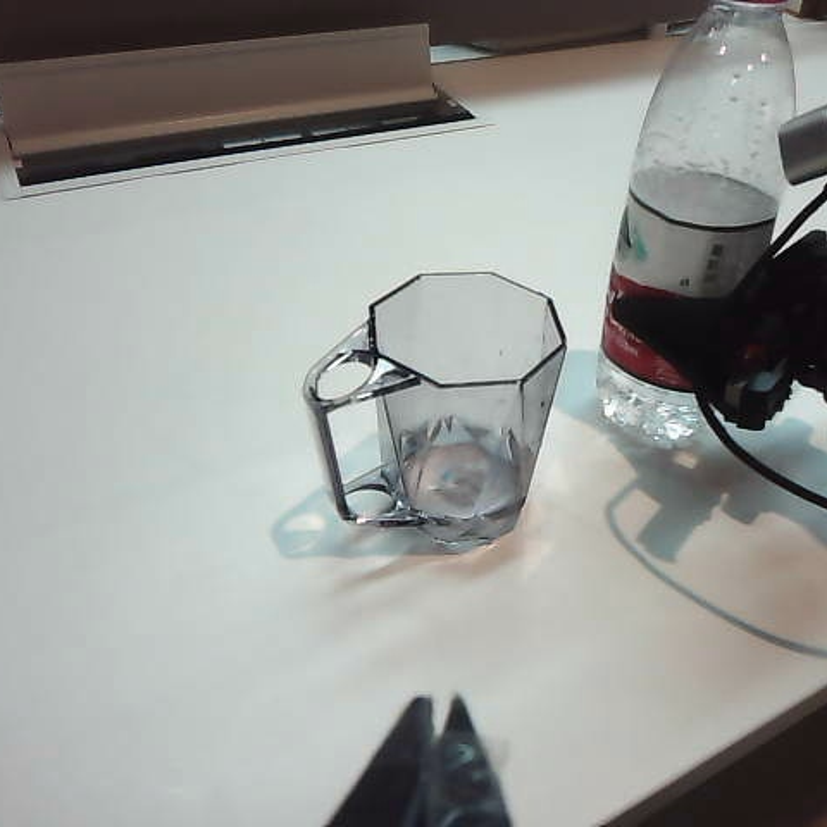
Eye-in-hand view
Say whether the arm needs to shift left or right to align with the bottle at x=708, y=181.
right
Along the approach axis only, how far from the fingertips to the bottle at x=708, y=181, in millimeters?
256 mm
